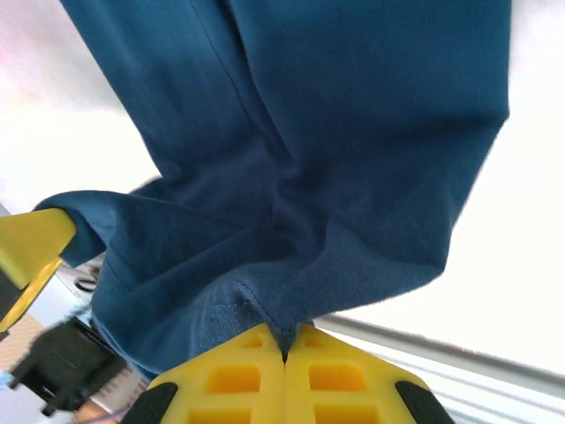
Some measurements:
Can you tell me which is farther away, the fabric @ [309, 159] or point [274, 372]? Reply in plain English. For the fabric @ [309, 159] versus point [274, 372], the deeper object is the fabric @ [309, 159].
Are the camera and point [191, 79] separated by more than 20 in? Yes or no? no
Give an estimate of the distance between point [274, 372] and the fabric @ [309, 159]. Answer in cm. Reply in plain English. The Euclidean distance from point [274, 372] to the fabric @ [309, 159] measures 12 cm.
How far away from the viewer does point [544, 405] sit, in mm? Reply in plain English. Point [544, 405] has a depth from the camera of 214 mm.
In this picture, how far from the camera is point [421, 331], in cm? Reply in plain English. The distance from the camera to point [421, 331] is 23 cm.
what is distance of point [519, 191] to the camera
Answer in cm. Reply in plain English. The distance from the camera to point [519, 191] is 14 cm.
